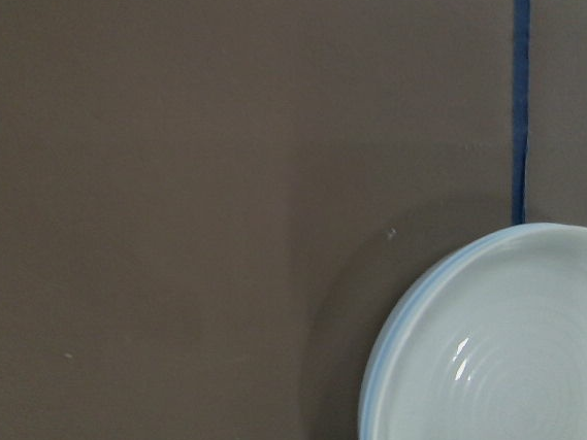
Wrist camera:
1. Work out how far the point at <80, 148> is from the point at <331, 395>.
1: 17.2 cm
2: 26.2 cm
1: 17.2 cm
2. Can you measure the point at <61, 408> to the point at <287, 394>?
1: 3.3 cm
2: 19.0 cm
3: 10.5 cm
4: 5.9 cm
3: 10.5 cm
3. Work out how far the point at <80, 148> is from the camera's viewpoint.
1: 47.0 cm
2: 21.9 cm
2: 21.9 cm
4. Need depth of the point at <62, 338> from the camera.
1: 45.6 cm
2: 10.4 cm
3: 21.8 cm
3: 21.8 cm
